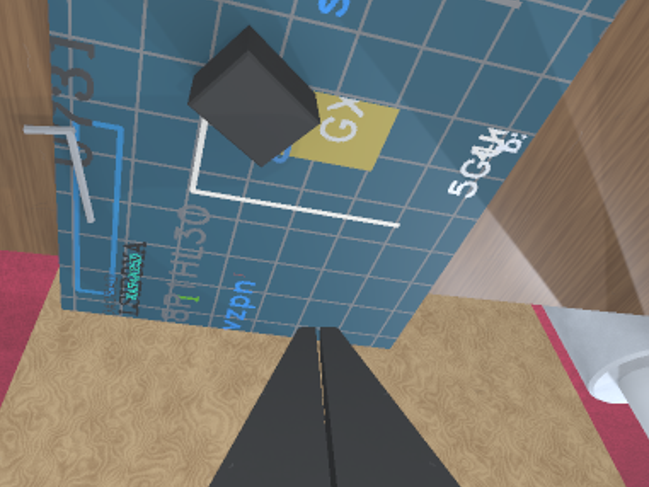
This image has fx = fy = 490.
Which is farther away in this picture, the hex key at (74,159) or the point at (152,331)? the point at (152,331)
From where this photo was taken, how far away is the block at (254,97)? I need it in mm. ~223 mm
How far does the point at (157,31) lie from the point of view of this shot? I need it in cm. ~22.6 cm
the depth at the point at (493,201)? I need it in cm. ~33.4 cm
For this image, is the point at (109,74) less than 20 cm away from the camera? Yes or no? no
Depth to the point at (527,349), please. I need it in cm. ~87.6 cm
